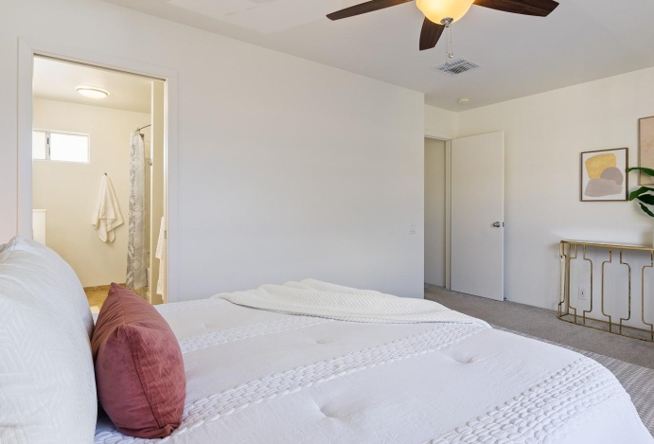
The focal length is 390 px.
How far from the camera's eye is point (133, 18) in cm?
271

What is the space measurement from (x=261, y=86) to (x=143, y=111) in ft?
9.62

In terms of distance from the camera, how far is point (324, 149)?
367cm

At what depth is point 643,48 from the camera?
3.06 m

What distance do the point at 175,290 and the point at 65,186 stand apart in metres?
3.25

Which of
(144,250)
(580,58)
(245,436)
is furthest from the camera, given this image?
(144,250)

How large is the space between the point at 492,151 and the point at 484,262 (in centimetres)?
139

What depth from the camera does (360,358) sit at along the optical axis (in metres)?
1.29

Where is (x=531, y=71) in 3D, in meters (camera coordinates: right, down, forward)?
(1.99, -1.46, 3.65)

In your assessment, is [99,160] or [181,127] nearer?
[181,127]

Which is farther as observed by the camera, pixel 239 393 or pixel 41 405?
pixel 239 393

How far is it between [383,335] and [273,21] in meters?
2.36

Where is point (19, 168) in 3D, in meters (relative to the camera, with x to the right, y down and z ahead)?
(-1.80, -0.32, 2.40)

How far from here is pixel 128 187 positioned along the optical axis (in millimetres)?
5467

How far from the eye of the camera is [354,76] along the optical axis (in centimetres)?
385

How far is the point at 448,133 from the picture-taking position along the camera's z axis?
5.22 m

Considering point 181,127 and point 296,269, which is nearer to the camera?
point 181,127

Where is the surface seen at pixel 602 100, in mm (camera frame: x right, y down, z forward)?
(2815, -1237, 3806)

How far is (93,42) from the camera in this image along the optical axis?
2.57 metres

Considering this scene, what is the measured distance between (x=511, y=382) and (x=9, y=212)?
8.98 ft

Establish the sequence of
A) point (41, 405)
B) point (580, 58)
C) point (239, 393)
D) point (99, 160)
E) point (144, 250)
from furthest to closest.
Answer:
point (99, 160), point (144, 250), point (580, 58), point (239, 393), point (41, 405)

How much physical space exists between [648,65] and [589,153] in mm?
921

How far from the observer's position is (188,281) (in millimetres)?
2968
